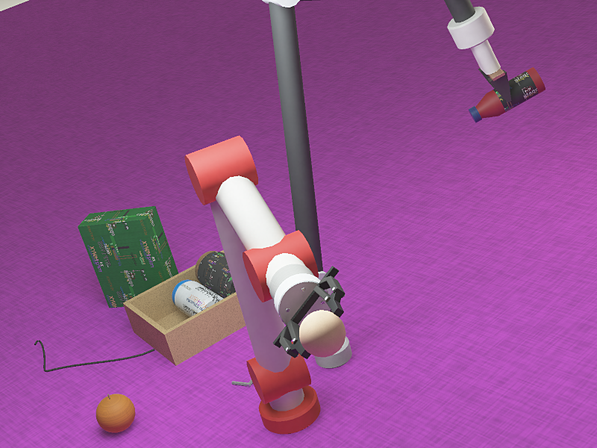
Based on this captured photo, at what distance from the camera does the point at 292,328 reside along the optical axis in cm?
124.0

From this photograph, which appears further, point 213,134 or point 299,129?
point 213,134

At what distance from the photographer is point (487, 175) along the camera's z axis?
2325mm

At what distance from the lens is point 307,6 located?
428.8 cm

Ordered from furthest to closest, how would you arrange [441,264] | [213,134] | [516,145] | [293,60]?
[213,134] > [516,145] > [441,264] > [293,60]

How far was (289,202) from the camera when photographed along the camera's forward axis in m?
2.468

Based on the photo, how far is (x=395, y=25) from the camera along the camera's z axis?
3.677 meters

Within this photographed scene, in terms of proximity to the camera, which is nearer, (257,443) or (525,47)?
(257,443)

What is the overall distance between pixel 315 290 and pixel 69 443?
748mm

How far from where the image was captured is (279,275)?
4.258 ft

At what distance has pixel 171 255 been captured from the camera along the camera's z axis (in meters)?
2.150

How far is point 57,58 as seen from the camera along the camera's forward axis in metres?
4.583

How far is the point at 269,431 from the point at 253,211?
454mm

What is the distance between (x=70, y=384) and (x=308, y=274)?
33.74 inches

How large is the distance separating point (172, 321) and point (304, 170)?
0.597 metres

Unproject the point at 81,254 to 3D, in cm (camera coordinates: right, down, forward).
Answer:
(-56.0, 7.8, 250.1)

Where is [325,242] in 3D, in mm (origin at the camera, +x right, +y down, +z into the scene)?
(63, 42, 2224)
